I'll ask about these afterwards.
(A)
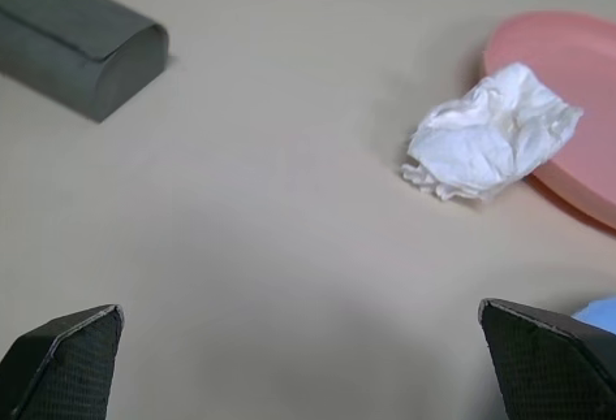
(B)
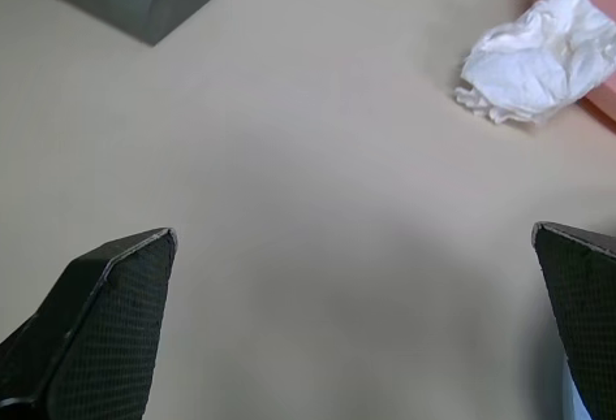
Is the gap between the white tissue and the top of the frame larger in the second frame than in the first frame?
No
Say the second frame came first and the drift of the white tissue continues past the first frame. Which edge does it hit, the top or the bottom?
The bottom
